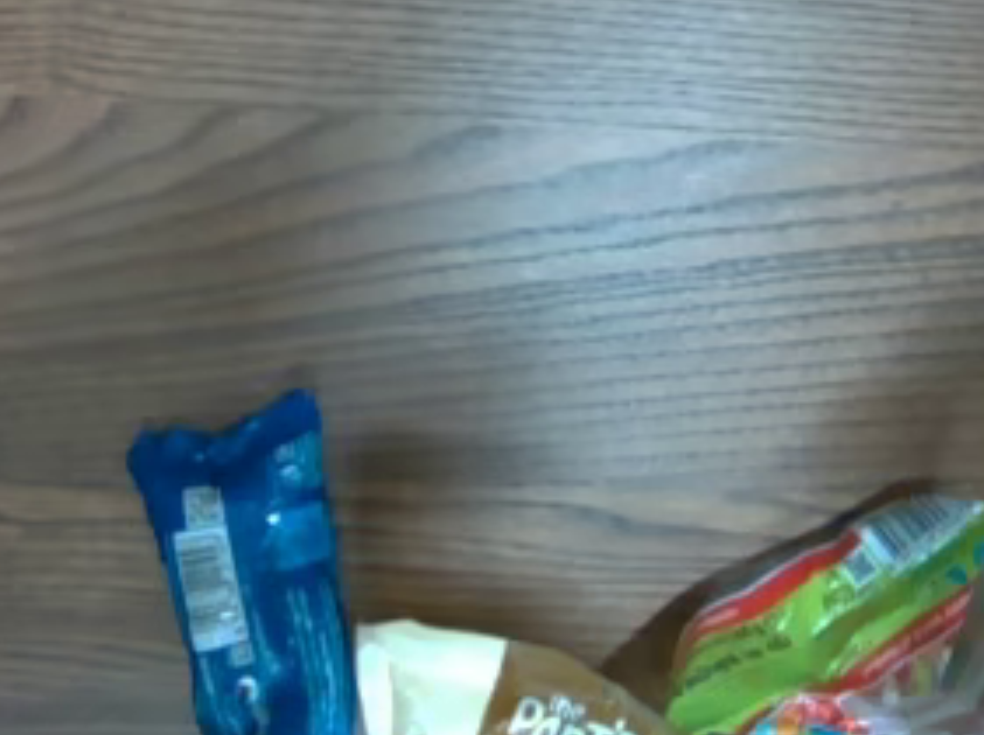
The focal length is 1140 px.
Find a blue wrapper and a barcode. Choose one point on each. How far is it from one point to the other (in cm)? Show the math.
Blue wrapper: pixel (229, 481), depth ≈ 34.7 cm
Barcode: pixel (204, 544), depth ≈ 34.2 cm
Difference in the image plane ≈ 1.9 cm
Depth difference = 34.7 − 34.2 = 0.5 cm
Distance = √(difference in the image plane² + depth difference²) = √(1.9² + 0.5²) = 2.0 cm
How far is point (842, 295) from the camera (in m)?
0.392
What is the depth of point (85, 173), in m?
0.358
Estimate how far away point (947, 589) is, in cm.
37.5
